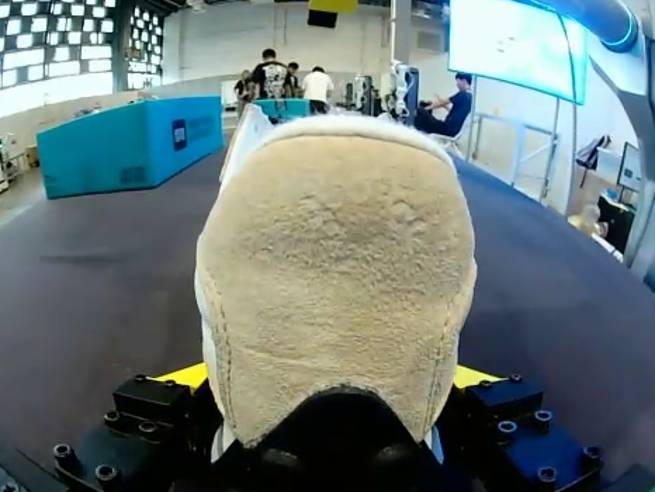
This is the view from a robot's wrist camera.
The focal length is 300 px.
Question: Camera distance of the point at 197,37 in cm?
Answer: 477 cm.

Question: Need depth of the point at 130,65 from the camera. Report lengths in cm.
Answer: 436 cm.

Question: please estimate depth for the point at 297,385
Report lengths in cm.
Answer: 6 cm.

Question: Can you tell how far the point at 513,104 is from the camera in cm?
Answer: 282 cm.

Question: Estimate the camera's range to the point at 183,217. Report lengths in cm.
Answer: 31 cm.

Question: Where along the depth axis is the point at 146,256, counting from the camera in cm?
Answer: 23 cm.

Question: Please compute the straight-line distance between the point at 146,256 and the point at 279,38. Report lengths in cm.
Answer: 650 cm.

